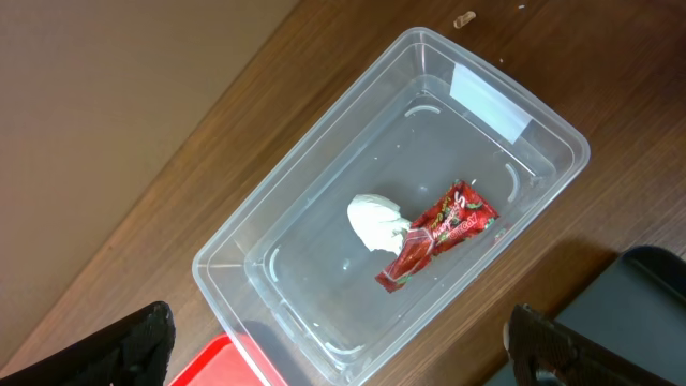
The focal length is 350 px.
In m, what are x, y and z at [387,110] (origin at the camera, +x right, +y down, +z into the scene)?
(0.054, -0.092, 0.397)

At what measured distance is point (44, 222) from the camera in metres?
0.409

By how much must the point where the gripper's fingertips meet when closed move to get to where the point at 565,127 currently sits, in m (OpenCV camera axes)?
(0.178, -0.086, 0.177)

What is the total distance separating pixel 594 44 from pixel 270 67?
0.375m

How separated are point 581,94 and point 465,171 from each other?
0.453 ft

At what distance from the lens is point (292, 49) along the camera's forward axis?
1.519 feet

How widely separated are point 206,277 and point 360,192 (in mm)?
184

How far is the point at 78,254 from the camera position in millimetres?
484

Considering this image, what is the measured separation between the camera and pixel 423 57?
34.7 cm

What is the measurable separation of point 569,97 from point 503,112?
104mm

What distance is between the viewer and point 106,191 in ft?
1.444

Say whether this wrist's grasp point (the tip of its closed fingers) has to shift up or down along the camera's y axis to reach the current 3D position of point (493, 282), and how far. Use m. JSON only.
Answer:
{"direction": "down", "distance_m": 0.055}

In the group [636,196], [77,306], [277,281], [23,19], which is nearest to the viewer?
[23,19]

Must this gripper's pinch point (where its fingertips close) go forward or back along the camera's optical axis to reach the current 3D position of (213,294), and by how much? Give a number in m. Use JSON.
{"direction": "forward", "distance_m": 0.222}

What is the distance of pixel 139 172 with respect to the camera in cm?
46.0

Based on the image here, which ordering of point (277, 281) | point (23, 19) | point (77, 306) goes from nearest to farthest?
1. point (23, 19)
2. point (277, 281)
3. point (77, 306)

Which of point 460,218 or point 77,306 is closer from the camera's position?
point 460,218

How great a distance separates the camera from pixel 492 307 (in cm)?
33.9

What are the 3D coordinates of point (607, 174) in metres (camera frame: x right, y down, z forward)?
(0.258, -0.017, 0.332)

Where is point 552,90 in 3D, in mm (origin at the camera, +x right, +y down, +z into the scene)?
(222, -106, 361)

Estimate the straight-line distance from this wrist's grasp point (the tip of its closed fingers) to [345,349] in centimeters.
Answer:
30.7

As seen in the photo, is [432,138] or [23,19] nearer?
[23,19]

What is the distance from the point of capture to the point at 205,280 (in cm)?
32.1

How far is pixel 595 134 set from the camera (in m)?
0.342

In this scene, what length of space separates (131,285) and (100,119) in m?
0.232

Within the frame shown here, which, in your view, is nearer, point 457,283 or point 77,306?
point 457,283

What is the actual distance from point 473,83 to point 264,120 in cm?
26.2
